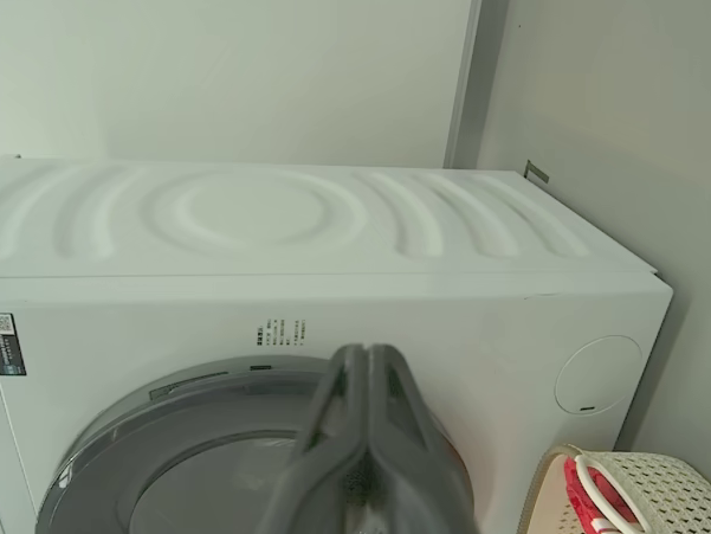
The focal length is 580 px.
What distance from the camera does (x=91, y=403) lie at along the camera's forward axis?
0.509 meters

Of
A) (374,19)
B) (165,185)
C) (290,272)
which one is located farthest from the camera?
(374,19)

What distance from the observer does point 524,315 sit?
1.807 ft

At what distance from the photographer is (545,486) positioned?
0.646 m

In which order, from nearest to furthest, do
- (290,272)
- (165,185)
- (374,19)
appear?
(290,272) → (165,185) → (374,19)

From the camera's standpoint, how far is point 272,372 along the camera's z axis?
0.491 m

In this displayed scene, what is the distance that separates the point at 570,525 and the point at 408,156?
0.656 m

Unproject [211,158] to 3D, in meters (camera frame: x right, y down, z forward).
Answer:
(-0.246, -0.183, 0.992)

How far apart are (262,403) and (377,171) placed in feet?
1.226

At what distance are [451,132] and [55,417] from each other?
79.3 cm

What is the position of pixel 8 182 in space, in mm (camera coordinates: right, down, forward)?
(-385, -94, 644)

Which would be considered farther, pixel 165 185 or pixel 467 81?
pixel 467 81

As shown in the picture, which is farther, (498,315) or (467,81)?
(467,81)

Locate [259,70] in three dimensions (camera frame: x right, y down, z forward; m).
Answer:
(-0.155, -0.309, 0.942)

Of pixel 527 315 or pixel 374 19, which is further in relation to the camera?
pixel 374 19

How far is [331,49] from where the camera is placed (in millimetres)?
951

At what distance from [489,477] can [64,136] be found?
31.33 inches

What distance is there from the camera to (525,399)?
1.971 ft

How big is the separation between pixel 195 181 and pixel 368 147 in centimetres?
44.8

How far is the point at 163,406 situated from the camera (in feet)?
1.635

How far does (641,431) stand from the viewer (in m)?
0.683

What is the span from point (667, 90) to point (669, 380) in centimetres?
31.1

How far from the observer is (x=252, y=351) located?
0.516 m
